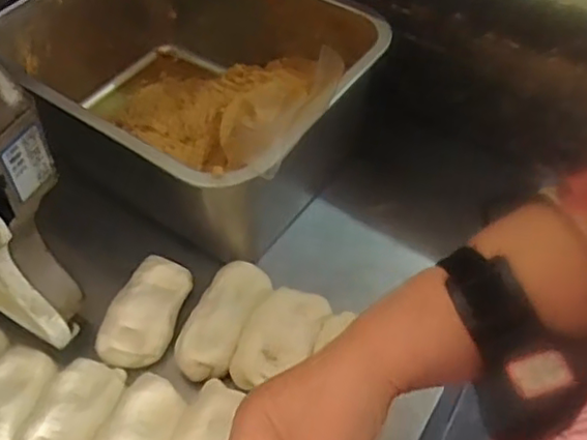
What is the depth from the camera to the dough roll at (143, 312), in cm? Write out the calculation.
Edges: (167, 259), (120, 368)
Physical size across the line of sight ≈ 10.1 cm
Apparent size = sqrt((167 - 120)^2 + (368 - 259)^2) = 119 px
Focal length ≈ 650 px
Distance = focal length * physical size / apparent size = 650 * 10.1 / 119 = 55.2 cm
